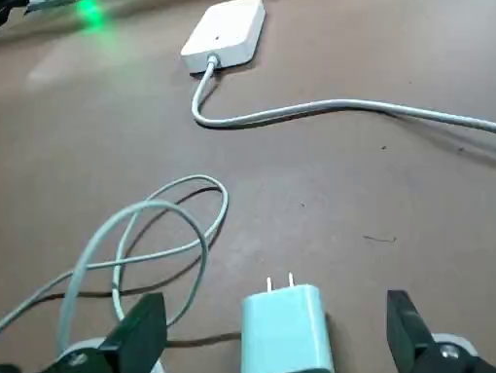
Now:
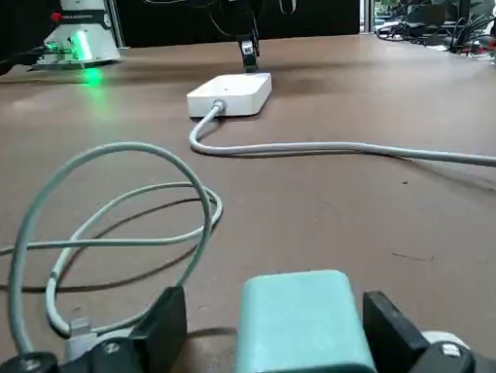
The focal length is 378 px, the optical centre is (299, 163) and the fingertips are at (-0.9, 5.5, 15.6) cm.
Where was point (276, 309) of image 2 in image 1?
[265, 324]
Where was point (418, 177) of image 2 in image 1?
[398, 137]
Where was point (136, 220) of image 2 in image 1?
[159, 222]
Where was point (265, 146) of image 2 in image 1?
[260, 114]
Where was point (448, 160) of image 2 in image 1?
[426, 117]
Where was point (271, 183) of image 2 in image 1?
[268, 160]
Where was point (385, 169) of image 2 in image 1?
[368, 129]
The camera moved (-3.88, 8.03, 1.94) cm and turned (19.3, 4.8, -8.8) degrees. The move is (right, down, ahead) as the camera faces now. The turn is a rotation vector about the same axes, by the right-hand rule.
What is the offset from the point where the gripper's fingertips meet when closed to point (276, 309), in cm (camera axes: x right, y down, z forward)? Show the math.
In image 1: (265, 324)
Lens distortion: small
With the camera's turn undone = (265, 324) rotated by (-19.3, -4.8, 8.8) degrees = (178, 499)
Parallax in y = 499 - 309 = 190 px
Pixels from centre = 499 - 163 = 336 px
Depth = (focal length * move down - pixels from centre * move ahead) / parallax = (378 * 8.03 - 336 * 1.94) / 190 = (3035.34 - 651.84) / 190 = 2383.5 / 190 = 12.5 cm
Right of the camera = (x - centre x) * depth / focal length = (276 - 299) * 12.5 / 378 = -0.8 cm
Down from the camera = (y - centre y) * depth / focal length = (309 - 163) * 12.5 / 378 = 4.8 cm
From the fingertips = (right, down, depth) - fingertips = (-0.8, 4.8, 12.5) - (-0.9, 5.5, 15.6) = (0.1, -0.7, -3.1) cm
Between the fingers? maybe
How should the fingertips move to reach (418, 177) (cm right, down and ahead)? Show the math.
In image 1: (398, 137)
Lens distortion: small
With the camera's turn undone = (398, 137) rotated by (-19.3, -4.8, 8.8) degrees = (361, 279)
Parallax in y = 279 - 177 = 102 px
Pixels from centre = 279 - 163 = 116 px
Depth = (focal length * move down - pixels from centre * move ahead) / parallax = (378 * 8.03 - 116 * 1.94) / 102 = (3035.34 - 225.04) / 102 = 2810.3 / 102 = 27.6 cm
Right of the camera = (x - centre x) * depth / focal length = (418 - 299) * 27.6 / 378 = 8.7 cm
Down from the camera = (y - centre y) * depth / focal length = (177 - 163) * 27.6 / 378 = 1.0 cm
From the fingertips = (right, down, depth) - fingertips = (8.7, 1.0, 27.6) - (-0.9, 5.5, 15.6) = (9.6, -4.5, 12.0) cm
Between the fingers? no
